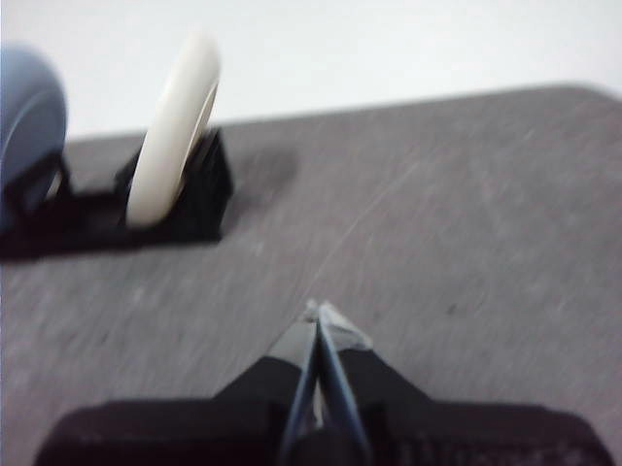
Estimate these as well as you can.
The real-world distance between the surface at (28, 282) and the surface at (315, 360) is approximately 0.380 m.
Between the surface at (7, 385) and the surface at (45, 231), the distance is 0.189 m.
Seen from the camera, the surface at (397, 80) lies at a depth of 0.733 m.
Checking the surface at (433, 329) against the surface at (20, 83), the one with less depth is the surface at (433, 329).
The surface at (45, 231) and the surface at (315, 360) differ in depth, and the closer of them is the surface at (315, 360).
